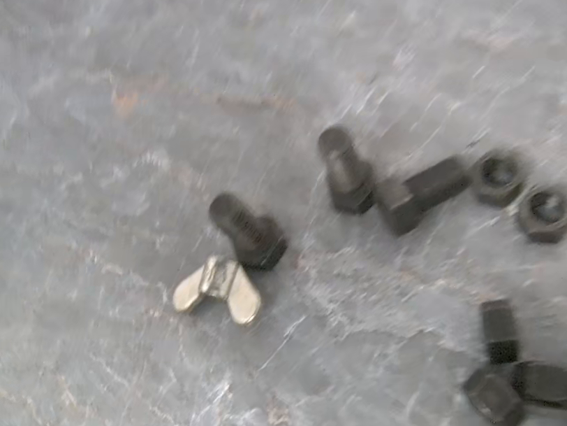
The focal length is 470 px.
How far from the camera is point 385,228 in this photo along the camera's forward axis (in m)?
0.220

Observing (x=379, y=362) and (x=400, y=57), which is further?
(x=400, y=57)

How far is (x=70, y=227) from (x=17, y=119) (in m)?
0.109

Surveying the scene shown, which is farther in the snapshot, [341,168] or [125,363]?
[125,363]

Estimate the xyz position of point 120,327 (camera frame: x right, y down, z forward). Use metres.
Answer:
(-0.082, 0.056, 0.253)

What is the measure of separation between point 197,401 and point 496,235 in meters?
0.152

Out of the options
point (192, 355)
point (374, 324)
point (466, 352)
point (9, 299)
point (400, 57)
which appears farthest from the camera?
point (9, 299)

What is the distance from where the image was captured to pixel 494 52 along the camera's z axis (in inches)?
9.49

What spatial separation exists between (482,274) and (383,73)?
0.121m

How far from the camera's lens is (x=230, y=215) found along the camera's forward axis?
0.673ft

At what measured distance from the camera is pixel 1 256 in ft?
1.015

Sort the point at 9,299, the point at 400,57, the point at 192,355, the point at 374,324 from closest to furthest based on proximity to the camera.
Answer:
the point at 374,324 → the point at 192,355 → the point at 400,57 → the point at 9,299

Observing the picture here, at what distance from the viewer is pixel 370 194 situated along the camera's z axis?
0.221m

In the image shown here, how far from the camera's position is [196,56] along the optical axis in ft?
1.063

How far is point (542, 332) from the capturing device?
0.568 ft

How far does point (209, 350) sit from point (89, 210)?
0.122 meters

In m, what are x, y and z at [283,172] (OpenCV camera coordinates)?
(0.002, -0.019, 0.257)

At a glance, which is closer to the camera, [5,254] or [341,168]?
[341,168]

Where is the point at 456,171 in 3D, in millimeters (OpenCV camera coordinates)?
(77, -17, 204)

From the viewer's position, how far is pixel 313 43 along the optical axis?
0.953 feet

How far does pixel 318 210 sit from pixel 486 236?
0.082 meters

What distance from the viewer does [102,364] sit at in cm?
24.7

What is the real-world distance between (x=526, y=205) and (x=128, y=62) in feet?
0.891
